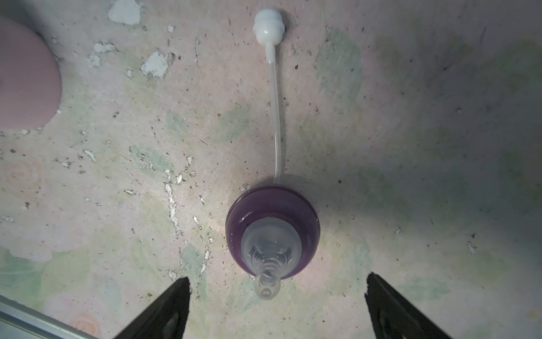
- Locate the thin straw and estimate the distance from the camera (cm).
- (276, 117), 13.6 cm
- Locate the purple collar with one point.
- (272, 208)
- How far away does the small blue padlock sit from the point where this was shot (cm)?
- I don't see any small blue padlock in this image.
